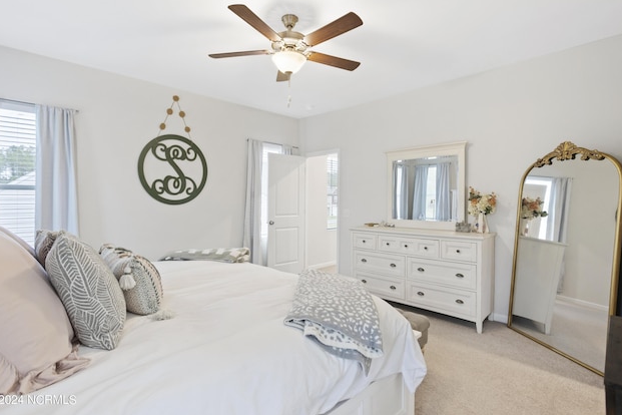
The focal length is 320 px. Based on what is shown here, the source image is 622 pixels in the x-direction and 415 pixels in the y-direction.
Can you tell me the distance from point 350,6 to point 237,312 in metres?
2.14

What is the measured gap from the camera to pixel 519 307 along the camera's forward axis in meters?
3.13

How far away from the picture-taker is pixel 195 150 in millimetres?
4157

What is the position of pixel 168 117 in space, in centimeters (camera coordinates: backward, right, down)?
(-391, -175, -111)

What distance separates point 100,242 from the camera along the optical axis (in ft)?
11.2

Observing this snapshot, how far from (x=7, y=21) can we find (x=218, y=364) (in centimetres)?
319

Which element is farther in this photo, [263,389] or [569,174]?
[569,174]

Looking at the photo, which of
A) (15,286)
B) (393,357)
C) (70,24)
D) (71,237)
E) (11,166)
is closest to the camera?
(15,286)

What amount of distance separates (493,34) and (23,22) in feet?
12.4

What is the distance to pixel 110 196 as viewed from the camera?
3487 mm

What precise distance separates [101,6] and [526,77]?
3.73m

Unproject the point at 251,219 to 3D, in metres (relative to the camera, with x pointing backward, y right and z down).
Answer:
(-4.69, -0.87, 0.17)

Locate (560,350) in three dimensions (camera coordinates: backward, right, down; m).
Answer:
(-2.68, 2.07, 1.18)

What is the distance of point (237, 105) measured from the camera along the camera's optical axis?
4.57 metres

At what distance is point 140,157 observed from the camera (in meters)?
3.69

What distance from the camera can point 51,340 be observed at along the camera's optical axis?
3.28 feet

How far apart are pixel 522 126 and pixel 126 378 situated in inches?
146

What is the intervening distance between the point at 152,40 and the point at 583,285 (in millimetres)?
4143

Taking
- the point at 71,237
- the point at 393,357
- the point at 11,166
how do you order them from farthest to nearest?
1. the point at 11,166
2. the point at 393,357
3. the point at 71,237

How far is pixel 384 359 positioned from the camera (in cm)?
151

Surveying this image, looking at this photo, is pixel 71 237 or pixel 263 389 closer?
pixel 263 389

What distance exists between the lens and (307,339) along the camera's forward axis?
129 cm
